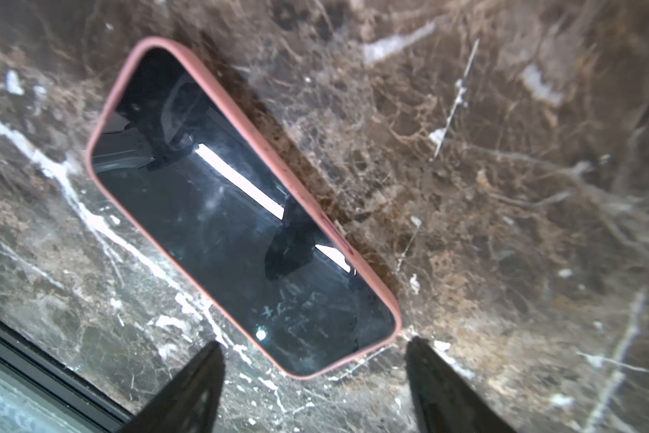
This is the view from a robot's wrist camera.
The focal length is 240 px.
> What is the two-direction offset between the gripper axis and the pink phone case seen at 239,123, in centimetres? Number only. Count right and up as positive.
[-2.7, 7.5]
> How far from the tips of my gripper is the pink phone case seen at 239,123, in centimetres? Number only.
8.7
